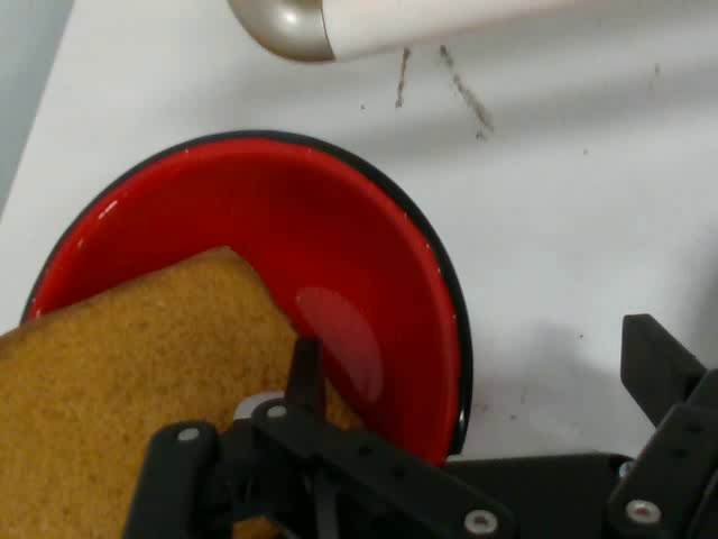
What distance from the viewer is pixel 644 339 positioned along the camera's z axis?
0.164m

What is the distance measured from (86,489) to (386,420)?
0.310ft

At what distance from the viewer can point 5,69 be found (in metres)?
0.339

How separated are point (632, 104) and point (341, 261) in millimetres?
122

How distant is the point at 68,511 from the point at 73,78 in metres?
0.220

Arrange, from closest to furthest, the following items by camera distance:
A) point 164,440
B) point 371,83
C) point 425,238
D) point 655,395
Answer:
1. point 164,440
2. point 655,395
3. point 425,238
4. point 371,83

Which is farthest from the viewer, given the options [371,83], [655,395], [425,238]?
[371,83]

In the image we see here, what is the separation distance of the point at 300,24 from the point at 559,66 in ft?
0.476

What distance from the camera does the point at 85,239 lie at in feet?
0.759

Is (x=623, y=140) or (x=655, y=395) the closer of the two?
(x=655, y=395)

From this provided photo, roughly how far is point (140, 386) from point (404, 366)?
8.3cm

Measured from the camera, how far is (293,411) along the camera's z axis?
132 millimetres

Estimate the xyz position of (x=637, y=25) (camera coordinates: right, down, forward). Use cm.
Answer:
(10.5, -9.2, 25.9)

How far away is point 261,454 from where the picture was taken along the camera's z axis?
5.04 inches

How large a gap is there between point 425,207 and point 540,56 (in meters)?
0.074

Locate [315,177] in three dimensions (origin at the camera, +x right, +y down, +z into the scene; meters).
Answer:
(-0.014, -0.029, 0.216)

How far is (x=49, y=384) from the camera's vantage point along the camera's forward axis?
20.5cm

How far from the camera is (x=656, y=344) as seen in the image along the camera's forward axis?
160 mm

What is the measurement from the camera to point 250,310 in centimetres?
24.1

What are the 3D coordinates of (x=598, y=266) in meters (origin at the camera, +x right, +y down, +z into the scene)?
(0.084, -0.001, 0.241)

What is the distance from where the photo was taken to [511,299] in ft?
0.809

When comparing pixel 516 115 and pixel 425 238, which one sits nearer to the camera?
pixel 425 238

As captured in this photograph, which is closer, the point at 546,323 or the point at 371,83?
the point at 546,323
